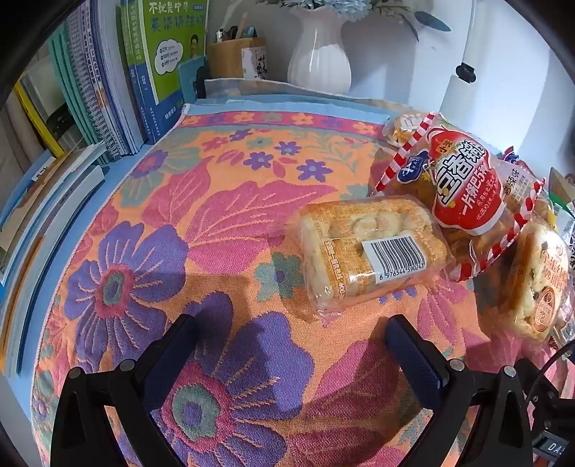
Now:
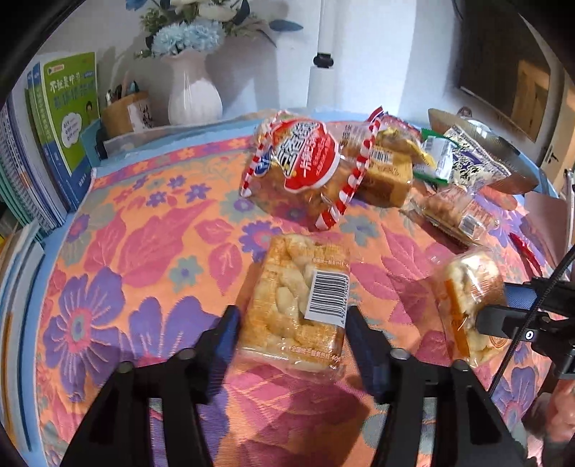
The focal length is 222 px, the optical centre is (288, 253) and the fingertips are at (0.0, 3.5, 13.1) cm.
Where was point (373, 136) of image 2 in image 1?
[536, 197]
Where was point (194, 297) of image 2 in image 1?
[283, 317]
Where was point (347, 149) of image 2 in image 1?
[508, 199]
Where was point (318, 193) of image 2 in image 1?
[463, 238]
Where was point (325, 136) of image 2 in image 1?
[492, 172]
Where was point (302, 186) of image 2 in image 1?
[455, 224]
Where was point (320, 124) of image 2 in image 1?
[486, 152]
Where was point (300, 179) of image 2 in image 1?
[457, 215]
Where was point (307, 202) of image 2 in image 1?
[451, 244]
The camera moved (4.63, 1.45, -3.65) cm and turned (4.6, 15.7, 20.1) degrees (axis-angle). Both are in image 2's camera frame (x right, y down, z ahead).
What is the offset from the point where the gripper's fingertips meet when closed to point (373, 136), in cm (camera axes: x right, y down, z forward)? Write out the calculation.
Match in image 1: (536, 197)
Lens distortion: too large to triangulate
Estimated depth ≈ 15.0 cm
Right of the camera ≈ 6.8 cm
Down from the camera ≈ -9.4 cm
From the fingertips = (right, down, depth) - fingertips = (6.8, -9.4, 15.0) - (0.0, 3.5, 13.1) = (6.8, -12.9, 1.9) cm
Is that point where the fingertips would close? no
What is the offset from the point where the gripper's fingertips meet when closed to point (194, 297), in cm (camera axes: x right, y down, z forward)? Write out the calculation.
Match in image 1: (283, 317)
Lens distortion: too large to triangulate
Estimated depth ≈ 14.0 cm
Right of the camera ≈ -6.5 cm
Down from the camera ≈ 3.0 cm
From the fingertips = (right, down, depth) - fingertips = (-6.5, 3.0, 14.0) - (0.0, 3.5, 13.1) = (-6.5, -0.5, 0.9) cm
Is that point where the fingertips would close? no
